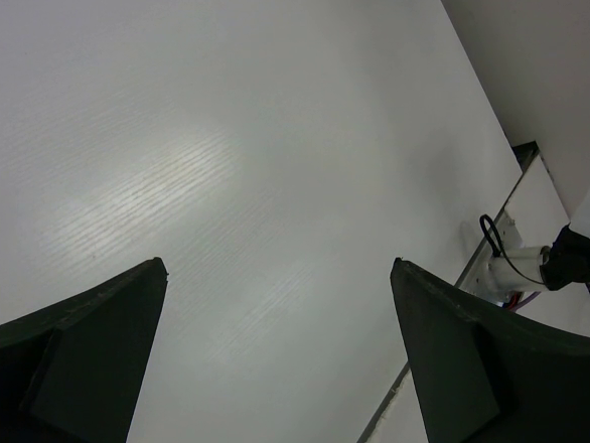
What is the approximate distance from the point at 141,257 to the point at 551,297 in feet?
2.388

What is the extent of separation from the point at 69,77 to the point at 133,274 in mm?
260

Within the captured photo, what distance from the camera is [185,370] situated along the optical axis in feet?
1.080

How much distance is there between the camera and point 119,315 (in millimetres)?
111

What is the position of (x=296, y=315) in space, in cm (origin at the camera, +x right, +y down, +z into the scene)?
(0.1, 9.5, 40.0)

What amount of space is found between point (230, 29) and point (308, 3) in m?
0.129

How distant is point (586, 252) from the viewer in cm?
49.4

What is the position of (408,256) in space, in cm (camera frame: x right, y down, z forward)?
(14.7, 4.5, 51.3)

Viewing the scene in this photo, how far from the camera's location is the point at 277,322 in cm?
38.7

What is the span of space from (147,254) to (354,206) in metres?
0.246

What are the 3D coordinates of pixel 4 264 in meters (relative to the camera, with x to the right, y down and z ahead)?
(-0.201, 0.030, 0.269)

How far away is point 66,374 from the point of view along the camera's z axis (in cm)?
8.6

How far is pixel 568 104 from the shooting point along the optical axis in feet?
2.282

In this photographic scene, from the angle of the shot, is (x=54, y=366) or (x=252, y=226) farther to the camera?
(x=252, y=226)

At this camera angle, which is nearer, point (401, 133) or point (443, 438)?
point (443, 438)

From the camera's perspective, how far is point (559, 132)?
0.730m

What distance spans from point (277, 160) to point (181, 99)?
112 mm

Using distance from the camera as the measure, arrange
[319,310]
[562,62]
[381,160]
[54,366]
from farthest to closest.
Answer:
1. [562,62]
2. [381,160]
3. [319,310]
4. [54,366]

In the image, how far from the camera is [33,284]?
0.277 metres

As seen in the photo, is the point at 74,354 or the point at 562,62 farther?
the point at 562,62

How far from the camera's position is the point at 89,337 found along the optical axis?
9.5 cm

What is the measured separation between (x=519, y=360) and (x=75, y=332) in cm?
9.1

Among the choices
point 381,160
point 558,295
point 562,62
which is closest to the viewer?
point 381,160
